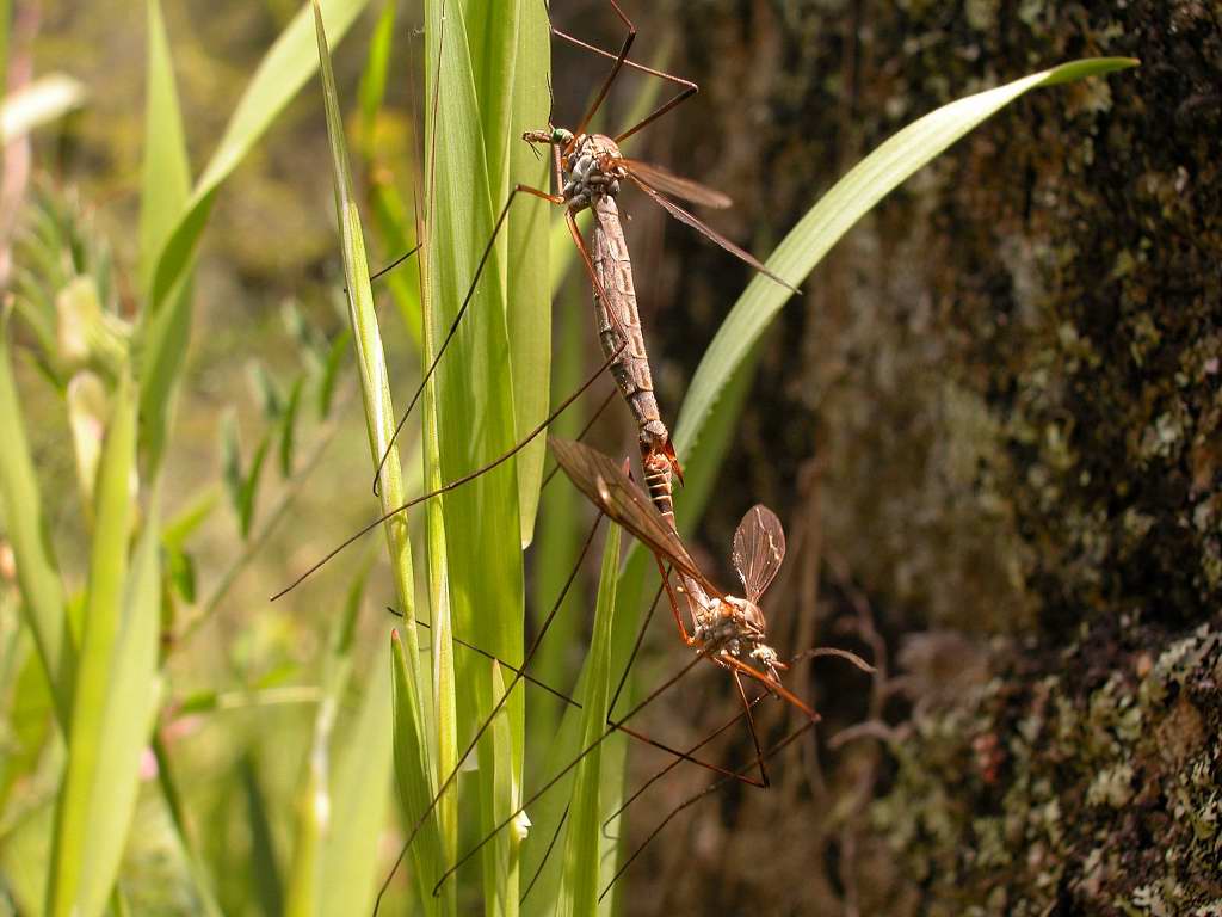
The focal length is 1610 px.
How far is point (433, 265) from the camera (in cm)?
8.8
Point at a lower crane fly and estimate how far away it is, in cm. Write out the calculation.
Position in the image: (709, 631)
Edge pixels: (606, 892), (672, 521)
Size in the image = sqrt((672 - 606)**2 + (892 - 521)**2) = 377 px
Real size ~ 2.2 cm
Distance = focal length * real size / size in the image = 1610 * 2.2 / 377 = 9.4 cm
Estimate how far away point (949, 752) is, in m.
0.122
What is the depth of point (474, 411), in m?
0.088
